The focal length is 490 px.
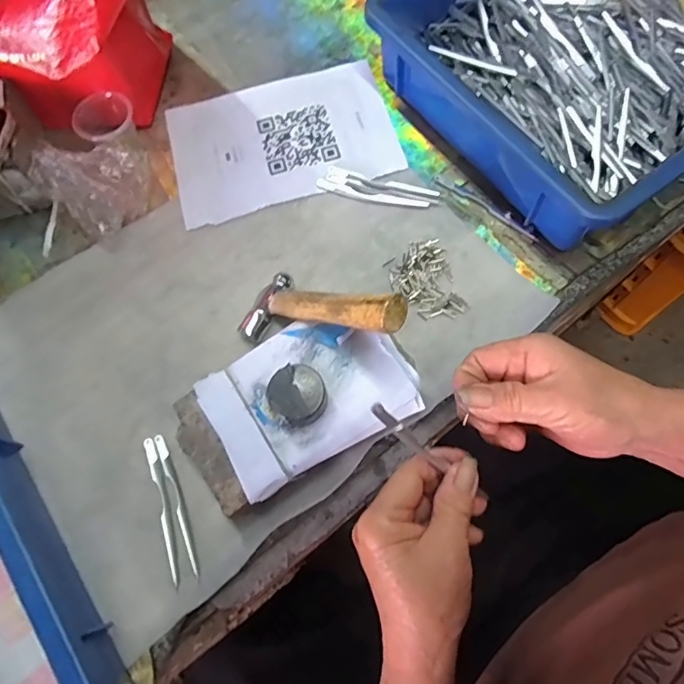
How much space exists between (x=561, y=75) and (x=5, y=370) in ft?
1.736

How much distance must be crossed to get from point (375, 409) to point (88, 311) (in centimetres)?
28.3

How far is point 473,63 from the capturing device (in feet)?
1.460

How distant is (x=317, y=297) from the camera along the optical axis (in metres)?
0.342

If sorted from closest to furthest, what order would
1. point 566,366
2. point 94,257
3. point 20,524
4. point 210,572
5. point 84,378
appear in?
point 566,366, point 20,524, point 210,572, point 84,378, point 94,257

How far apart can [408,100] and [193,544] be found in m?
0.427

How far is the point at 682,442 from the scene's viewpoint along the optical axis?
10.47 inches

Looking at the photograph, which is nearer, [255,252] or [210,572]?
[210,572]

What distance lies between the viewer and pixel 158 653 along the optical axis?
0.319 m

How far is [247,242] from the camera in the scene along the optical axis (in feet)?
1.422

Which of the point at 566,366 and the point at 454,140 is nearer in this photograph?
the point at 566,366

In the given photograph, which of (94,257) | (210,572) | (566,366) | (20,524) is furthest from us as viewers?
(94,257)

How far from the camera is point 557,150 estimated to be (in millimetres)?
403

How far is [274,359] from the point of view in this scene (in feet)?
1.161

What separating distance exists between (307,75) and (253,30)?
9.6 cm

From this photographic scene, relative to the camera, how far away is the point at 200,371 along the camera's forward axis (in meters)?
0.399

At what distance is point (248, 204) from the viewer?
44.3 centimetres

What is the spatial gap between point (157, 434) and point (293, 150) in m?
0.282

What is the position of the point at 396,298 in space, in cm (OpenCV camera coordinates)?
(3.2, -2.6, 28.9)

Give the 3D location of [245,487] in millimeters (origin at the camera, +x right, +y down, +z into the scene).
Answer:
(-63, 95, 322)

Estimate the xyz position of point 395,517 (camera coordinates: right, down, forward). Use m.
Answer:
(0.029, 0.094, 0.265)

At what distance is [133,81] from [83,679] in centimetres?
45.7
